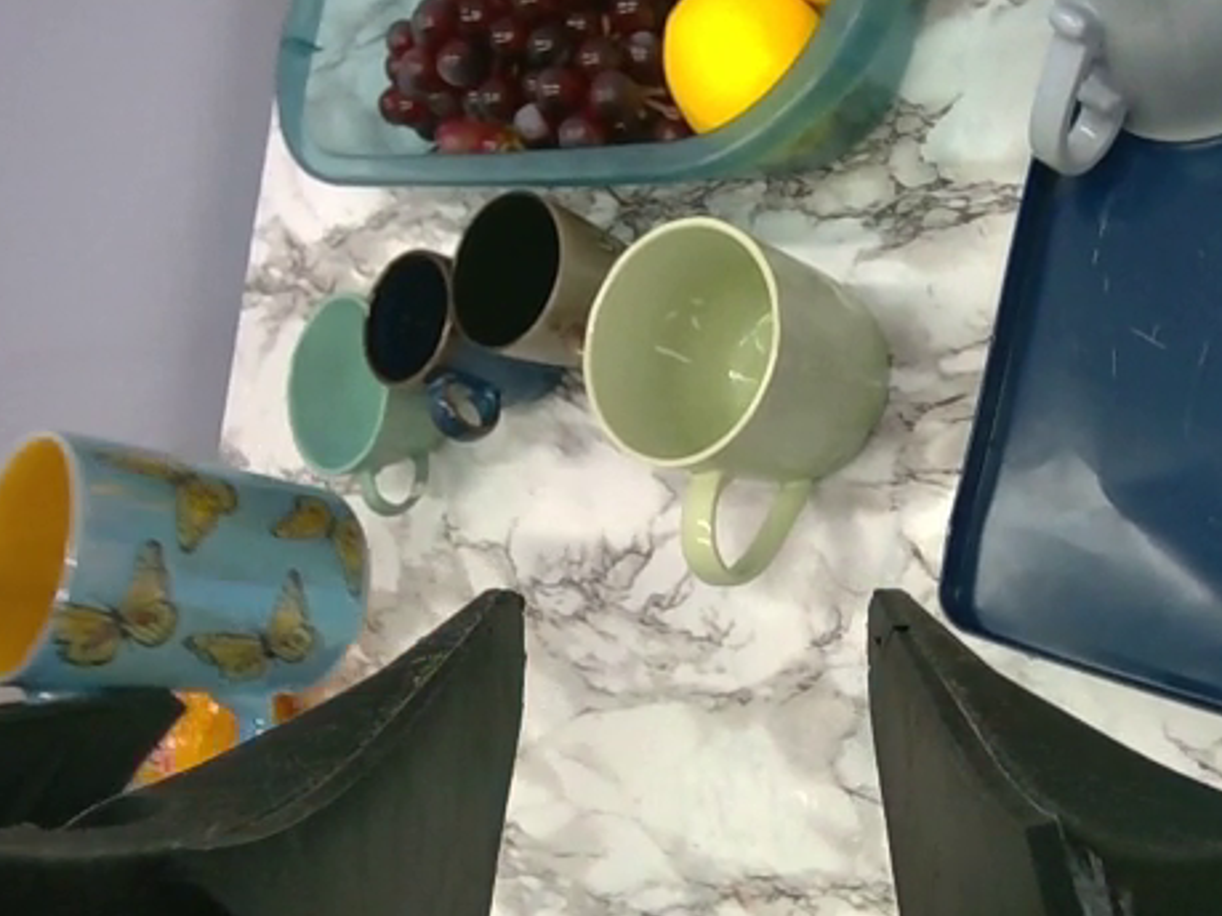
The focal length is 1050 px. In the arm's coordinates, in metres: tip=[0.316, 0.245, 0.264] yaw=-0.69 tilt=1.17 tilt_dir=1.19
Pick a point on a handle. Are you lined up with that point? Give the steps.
Handle: pixel (1076, 113)
Where the gripper would land, going straight down: (1154, 654)
Error right in the picture ≈ 0.001 m
Error up in the picture ≈ 0.173 m
Picture right, in the arm's axes = (cos(yaw), sin(yaw)) = (cos(-0.69), sin(-0.69)) = (0.771, -0.637)
Picture up, in the arm's axes = (-sin(yaw), cos(yaw)) = (0.637, 0.771)
Move = error right · picture right + error up · picture up = 0.001 · (0.771, -0.637) + 0.173 · (0.637, 0.771) = (0.111, 0.133) m
New position = tip + move = (0.316, 0.245) + (0.111, 0.133) = (0.427, 0.378) m
Distance to move = √(0.111² + 0.133²) = 0.173 m
Lined up (within 0.02 m)? 0.173 ≥ 0.02, so no
